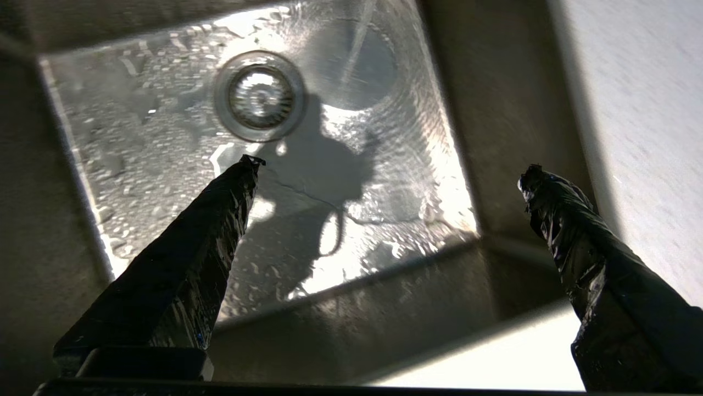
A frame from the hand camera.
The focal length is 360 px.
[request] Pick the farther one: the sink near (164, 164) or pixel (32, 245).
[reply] The sink near (164, 164)
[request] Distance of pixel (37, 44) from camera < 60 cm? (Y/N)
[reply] Y
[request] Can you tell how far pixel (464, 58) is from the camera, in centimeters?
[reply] ~40.4 cm
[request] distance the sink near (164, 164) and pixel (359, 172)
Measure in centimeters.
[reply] ~24.3 cm
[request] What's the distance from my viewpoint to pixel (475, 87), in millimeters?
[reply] ~403 mm
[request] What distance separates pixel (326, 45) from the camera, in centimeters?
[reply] ~45.8 cm
